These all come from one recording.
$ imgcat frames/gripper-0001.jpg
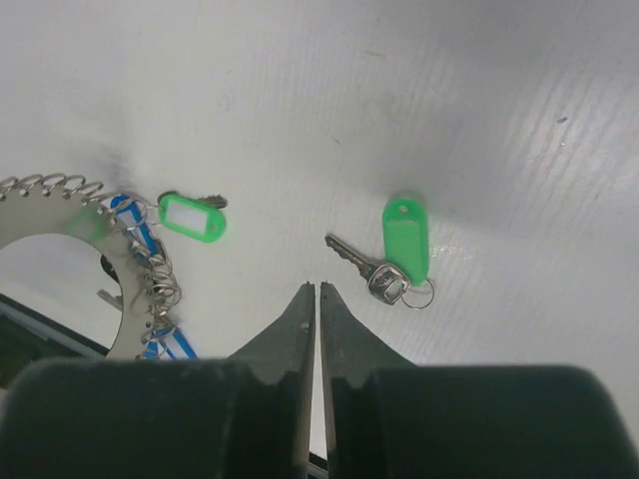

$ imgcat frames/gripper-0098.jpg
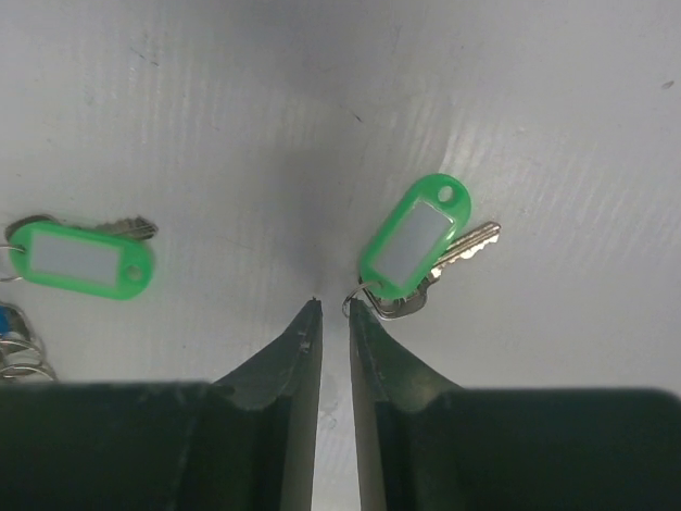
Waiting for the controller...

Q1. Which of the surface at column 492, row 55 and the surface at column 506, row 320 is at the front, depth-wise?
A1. The surface at column 492, row 55

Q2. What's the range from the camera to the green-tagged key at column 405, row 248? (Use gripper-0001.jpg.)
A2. 0.203m

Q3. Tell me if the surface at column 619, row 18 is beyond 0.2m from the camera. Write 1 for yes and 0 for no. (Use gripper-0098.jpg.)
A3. 0

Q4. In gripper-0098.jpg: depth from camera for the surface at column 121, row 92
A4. 0.134m

